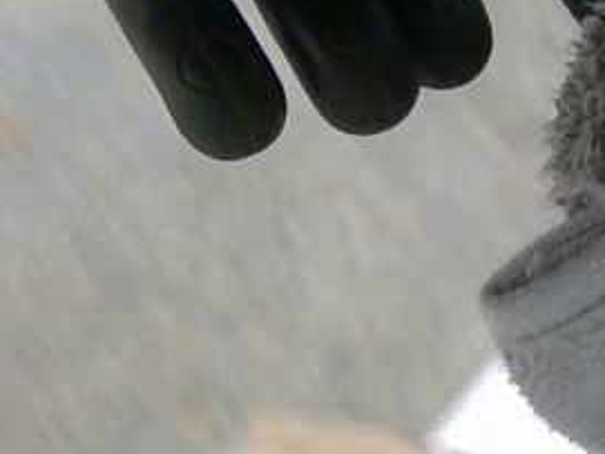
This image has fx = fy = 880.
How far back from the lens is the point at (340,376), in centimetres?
69.8 cm
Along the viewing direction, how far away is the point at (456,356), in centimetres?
71.3 cm
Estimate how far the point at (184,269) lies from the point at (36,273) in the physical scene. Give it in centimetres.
9.8 cm
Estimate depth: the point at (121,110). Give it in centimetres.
65.7 cm
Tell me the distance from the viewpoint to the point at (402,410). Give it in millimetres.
709 mm
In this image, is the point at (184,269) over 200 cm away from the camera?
No
